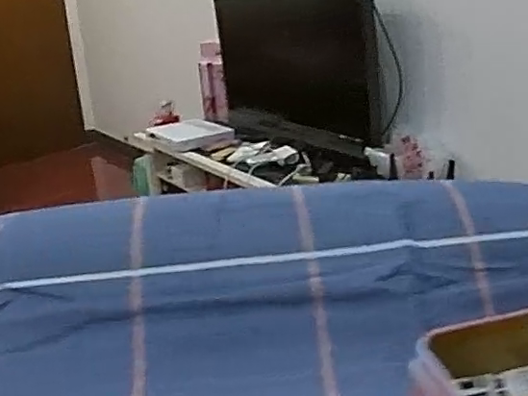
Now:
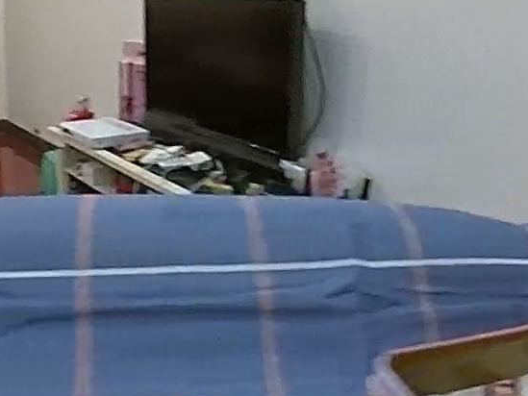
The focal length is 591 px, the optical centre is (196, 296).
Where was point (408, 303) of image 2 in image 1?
[463, 281]
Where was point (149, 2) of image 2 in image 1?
[219, 1]
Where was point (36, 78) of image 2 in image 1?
[118, 86]
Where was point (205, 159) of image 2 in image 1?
[291, 152]
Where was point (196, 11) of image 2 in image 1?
[266, 6]
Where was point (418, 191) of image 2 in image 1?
[500, 168]
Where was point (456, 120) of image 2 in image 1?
out of view
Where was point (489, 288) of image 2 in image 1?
out of view
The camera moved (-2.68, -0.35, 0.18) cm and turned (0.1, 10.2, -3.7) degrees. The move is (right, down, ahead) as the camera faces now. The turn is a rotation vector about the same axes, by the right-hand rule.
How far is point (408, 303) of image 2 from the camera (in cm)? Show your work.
Match in image 1: (463, 281)
Lens distortion: too large to triangulate
Estimated depth ≈ 29.8 cm
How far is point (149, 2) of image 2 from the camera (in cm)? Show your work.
Match in image 1: (219, 1)
Lens distortion: too large to triangulate
Estimated depth ≈ 188.1 cm
